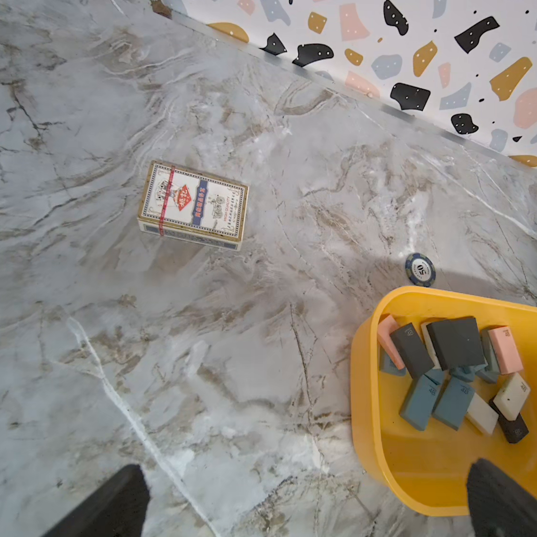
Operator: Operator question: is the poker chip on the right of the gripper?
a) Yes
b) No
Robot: a
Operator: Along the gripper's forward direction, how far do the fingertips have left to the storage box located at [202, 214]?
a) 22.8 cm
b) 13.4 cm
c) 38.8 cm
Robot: a
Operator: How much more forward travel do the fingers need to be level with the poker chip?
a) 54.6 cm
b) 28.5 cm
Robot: b
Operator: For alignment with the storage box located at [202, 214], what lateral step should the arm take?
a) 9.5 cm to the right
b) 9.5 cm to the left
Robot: b
